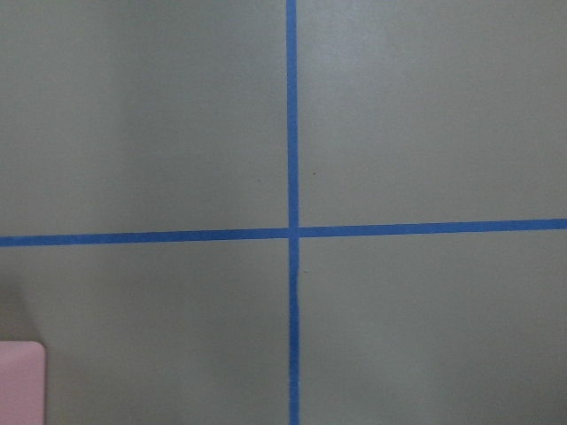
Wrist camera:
> Could you check if the surface at (131, 340) is closer to the camera than 20 centimetres? Answer in JSON.
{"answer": false}
> Range to the surface at (73, 328)? (Unit: centimetres) Answer in JSON.
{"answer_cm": 39.7}
> What's the depth to the surface at (70, 157)? (Unit: centimetres) Answer in JSON.
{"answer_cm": 40.1}
> Camera distance of the surface at (150, 225)? (Unit: centimetres) Answer in JSON.
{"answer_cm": 39.9}
> Give the depth of the surface at (428, 212) relative to the camera. (Unit: centimetres) Answer in JSON.
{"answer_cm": 39.5}
> The surface at (70, 157) and the surface at (189, 57): distance? (Unit: centimetres) Answer in JSON.
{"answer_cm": 15.2}
> Camera-to-surface at (461, 388) range? (Unit: centimetres) Answer in JSON.
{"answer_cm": 39.1}
> Can you estimate how far the surface at (73, 328) is from the surface at (131, 340)? (Unit: centimetres) Answer in JSON.
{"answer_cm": 5.8}
